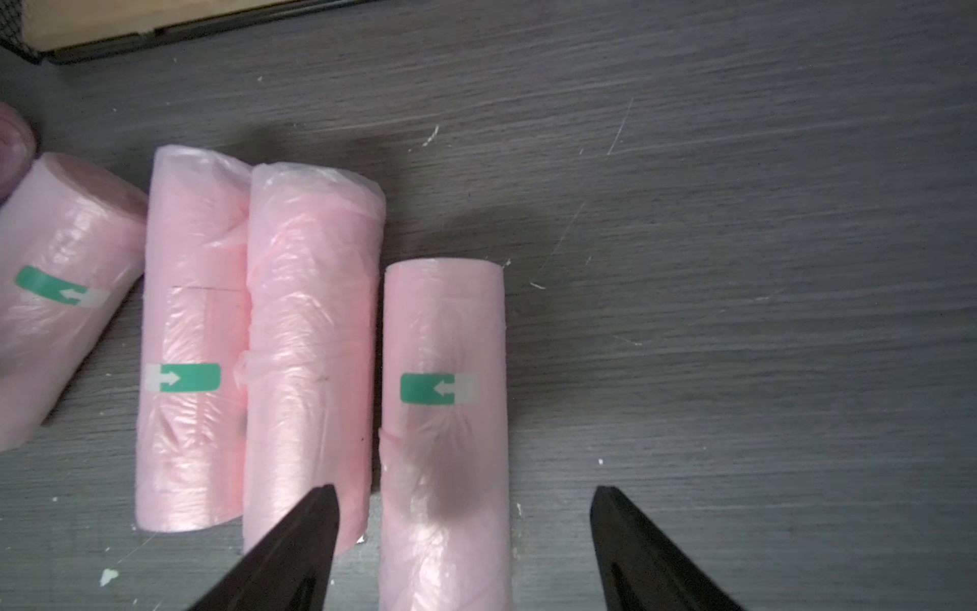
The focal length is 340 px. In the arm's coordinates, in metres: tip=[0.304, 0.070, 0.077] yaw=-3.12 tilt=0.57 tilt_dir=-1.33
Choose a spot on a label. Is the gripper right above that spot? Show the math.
Label: pixel (425, 389)
Going straight down, the gripper lands at: (480, 477)
Gap right in the picture ≈ -0.018 m
Gap up in the picture ≈ 0.027 m
Picture right, in the arm's axes = (cos(yaw), sin(yaw)) = (cos(-3.12), sin(-3.12)) = (-1.000, -0.022)
Picture up, in the arm's axes = (-sin(yaw), cos(yaw)) = (0.022, -1.000)
Move = gap right × picture right + gap up × picture up = -0.018 × (-1.000, -0.022) + 0.027 × (0.022, -1.000) = (0.019, -0.027) m
New position = tip + move = (0.304, 0.070) + (0.019, -0.027) = (0.323, 0.043) m
Distance to move = √(0.019² + (-0.027)²) = 0.033 m
Lined up (within 0.02 m)? 0.033 ≥ 0.02, so no
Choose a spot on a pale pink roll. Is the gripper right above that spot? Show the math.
Pale pink roll: pixel (446, 552)
Going straight down, the gripper lands at: (480, 477)
Gap right in the picture ≈ -0.011 m
Gap up in the picture ≈ -0.023 m
Picture right, in the arm's axes = (cos(yaw), sin(yaw)) = (cos(-3.12), sin(-3.12)) = (-1.000, -0.022)
Picture up, in the arm's axes = (-sin(yaw), cos(yaw)) = (0.022, -1.000)
Move = gap right × picture right + gap up × picture up = -0.011 × (-1.000, -0.022) + (-0.023) × (0.022, -1.000) = (0.010, 0.023) m
New position = tip + move = (0.304, 0.070) + (0.010, 0.023) = (0.314, 0.093) m
Distance to move = √(0.010² + 0.023²) = 0.025 m
Lined up (within 0.02 m)? 0.025 ≥ 0.02, so no
